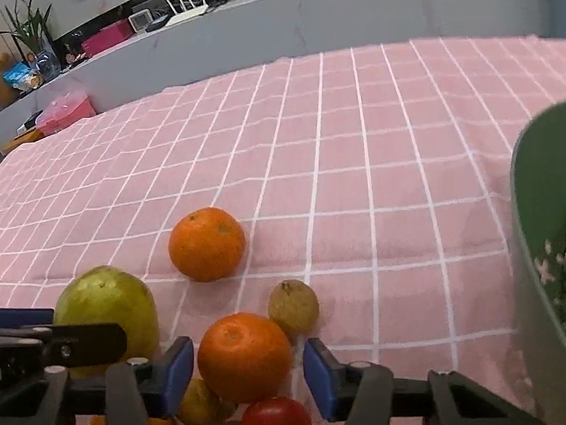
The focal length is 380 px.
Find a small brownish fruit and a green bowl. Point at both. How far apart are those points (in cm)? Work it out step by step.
Small brownish fruit: at (294, 307), depth ≈ 18.3 cm
Green bowl: at (534, 198), depth ≈ 13.7 cm
Offset in the image plane ≈ 12.0 cm
Depth offset = 18.3 − 13.7 = 4.6 cm
Distance = √(offset in the image plane² + depth offset²) = √(12.0² + 4.6²) = 12.9 cm
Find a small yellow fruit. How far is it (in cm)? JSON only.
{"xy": [199, 404], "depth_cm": 16.7}
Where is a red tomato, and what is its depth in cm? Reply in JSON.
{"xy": [276, 418], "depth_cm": 14.9}
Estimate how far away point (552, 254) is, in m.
0.159
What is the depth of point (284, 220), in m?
0.253
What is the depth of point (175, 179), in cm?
33.8
